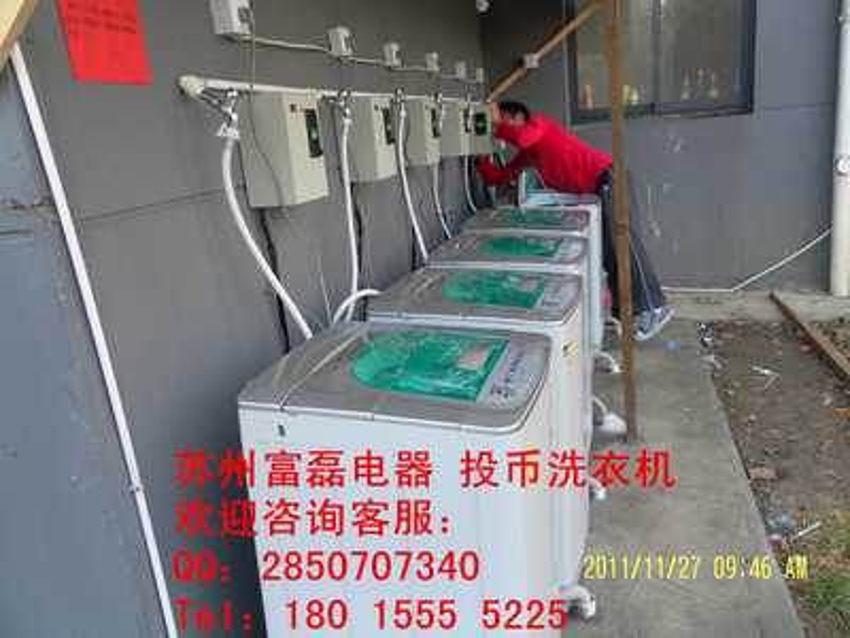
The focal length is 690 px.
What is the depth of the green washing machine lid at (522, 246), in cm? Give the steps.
Opposite edges: (484, 243), (558, 247)
Physical size ≈ 29.3 cm
Apparent size = √((558 − 484)² + (247 − 243)²) = 74 px
Depth = focal length × physical size ÷ apparent size = 690 × 29.3 ÷ 74 = 273.2 cm
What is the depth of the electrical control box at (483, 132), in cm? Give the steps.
Opposite edges: (479, 102), (483, 155)
Physical size ≈ 32.8 cm
Apparent size = √((483 − 479)² + (155 − 102)²) = 53 px
Depth = focal length × physical size ÷ apparent size = 690 × 32.8 ÷ 53 = 427.0 cm
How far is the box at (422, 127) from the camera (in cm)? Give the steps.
Opposite edges: (422, 95), (422, 167)
Physical size ≈ 33.2 cm
Apparent size = 167 − 95 = 72 px
Depth = focal length × physical size ÷ apparent size = 690 × 33.2 ÷ 72 = 318.2 cm
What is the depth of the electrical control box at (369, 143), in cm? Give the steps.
Opposite edges: (368, 94), (375, 181)
Physical size ≈ 32.9 cm
Apparent size = √((375 − 368)² + (181 − 94)²) = 87 px
Depth = focal length × physical size ÷ apparent size = 690 × 32.9 ÷ 87 = 260.9 cm
